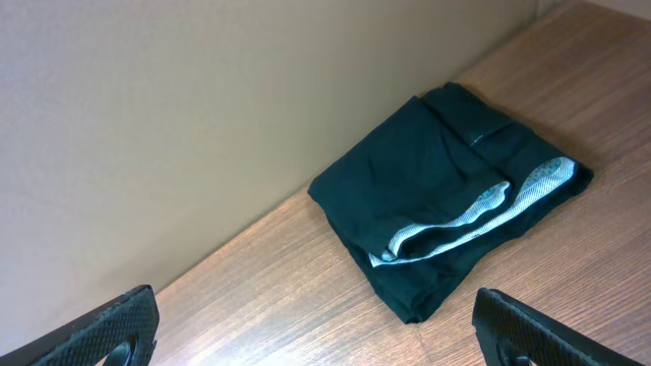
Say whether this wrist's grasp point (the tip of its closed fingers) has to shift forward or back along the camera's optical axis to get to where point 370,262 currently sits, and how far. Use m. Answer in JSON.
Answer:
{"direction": "forward", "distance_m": 0.333}

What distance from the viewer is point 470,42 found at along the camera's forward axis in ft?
1.723

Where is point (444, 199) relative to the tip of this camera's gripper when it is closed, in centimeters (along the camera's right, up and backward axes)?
(15.3, 1.2, -32.0)

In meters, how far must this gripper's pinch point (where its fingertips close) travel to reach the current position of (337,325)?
0.385

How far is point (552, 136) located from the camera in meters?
0.429

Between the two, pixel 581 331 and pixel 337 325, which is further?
pixel 337 325

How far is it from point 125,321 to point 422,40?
0.515 metres

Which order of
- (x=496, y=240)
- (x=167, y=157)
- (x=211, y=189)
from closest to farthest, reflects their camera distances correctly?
(x=496, y=240)
(x=167, y=157)
(x=211, y=189)

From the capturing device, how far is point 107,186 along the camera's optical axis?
44.7 cm

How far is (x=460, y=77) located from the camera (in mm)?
554

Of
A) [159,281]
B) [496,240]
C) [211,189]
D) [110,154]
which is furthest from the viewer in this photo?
[159,281]

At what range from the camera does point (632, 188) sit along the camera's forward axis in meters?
0.359

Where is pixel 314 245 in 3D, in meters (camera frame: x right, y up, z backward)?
(-0.012, -0.102, -0.529)

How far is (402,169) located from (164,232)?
1.312 ft

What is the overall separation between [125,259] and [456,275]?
0.523 metres

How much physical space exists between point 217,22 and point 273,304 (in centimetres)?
39.6

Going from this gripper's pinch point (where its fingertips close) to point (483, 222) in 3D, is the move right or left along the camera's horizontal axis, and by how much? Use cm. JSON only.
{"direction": "right", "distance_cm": 19.1}

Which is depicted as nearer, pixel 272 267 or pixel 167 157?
pixel 167 157

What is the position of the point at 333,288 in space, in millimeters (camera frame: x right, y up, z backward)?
(16, -153, -475)

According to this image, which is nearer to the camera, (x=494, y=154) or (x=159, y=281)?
(x=494, y=154)

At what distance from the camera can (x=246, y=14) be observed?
1.199 ft

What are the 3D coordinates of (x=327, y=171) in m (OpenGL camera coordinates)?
(0.008, 0.017, -0.532)

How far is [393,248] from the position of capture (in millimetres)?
383

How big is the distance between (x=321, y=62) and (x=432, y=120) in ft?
0.586

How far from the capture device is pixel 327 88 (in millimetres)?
481

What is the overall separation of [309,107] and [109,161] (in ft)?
0.913

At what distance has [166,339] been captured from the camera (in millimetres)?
584
